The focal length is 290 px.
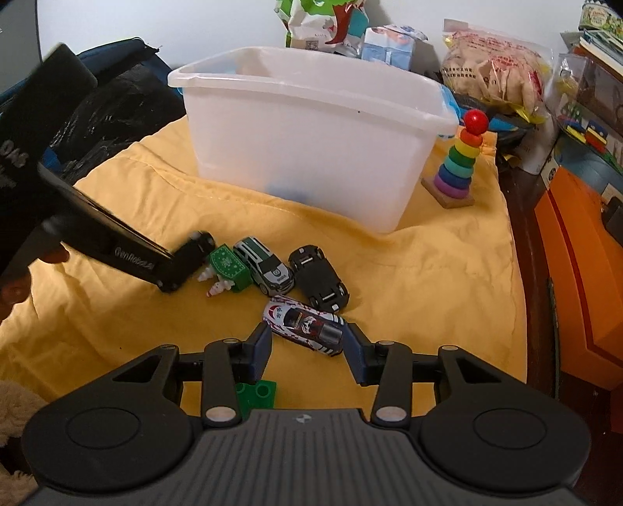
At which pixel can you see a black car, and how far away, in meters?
[319, 278], 0.229 meters

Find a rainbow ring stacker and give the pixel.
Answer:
(458, 164)

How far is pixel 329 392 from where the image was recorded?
0.182 m

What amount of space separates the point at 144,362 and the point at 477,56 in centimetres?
64.3

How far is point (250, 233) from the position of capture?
0.272 metres

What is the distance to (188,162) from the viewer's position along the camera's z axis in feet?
1.113

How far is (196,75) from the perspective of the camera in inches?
7.96

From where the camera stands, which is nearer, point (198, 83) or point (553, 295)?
point (198, 83)

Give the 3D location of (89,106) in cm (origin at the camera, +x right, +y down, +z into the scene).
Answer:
(-69.5, -49.5, 61.1)

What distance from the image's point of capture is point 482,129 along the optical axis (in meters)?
0.270

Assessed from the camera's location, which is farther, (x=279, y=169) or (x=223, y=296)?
(x=279, y=169)

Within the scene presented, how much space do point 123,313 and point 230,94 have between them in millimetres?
207

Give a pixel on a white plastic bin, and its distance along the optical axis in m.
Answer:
(304,156), 0.249 m

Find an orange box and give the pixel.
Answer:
[576, 273]

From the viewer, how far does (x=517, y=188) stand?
0.435 m

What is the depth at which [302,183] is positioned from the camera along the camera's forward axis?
274mm

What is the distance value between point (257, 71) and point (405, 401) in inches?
16.08

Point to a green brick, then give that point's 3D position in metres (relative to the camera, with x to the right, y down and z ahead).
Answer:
(257, 393), at (-0.032, 0.078, 0.160)

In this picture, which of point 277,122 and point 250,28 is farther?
point 250,28

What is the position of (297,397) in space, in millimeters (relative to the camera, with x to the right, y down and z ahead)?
(-8, 89, 178)

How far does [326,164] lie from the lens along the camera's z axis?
0.249 metres

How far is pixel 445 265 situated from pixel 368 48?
466mm
